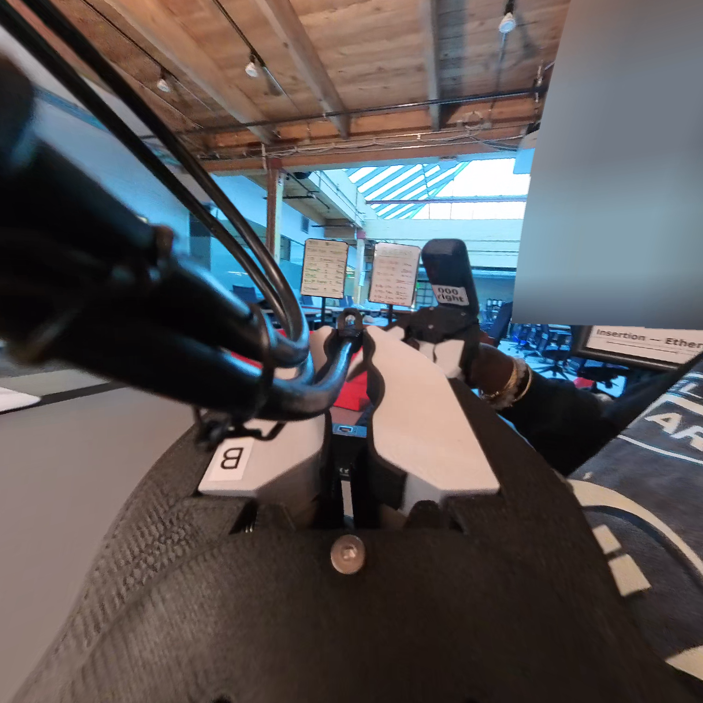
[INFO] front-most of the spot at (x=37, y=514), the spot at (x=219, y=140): the spot at (x=37, y=514)
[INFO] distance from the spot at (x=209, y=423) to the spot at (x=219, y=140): 6.32 meters
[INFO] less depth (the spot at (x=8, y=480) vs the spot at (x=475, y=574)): the spot at (x=475, y=574)
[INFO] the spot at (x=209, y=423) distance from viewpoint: 0.08 meters
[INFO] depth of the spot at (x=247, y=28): 2.91 meters
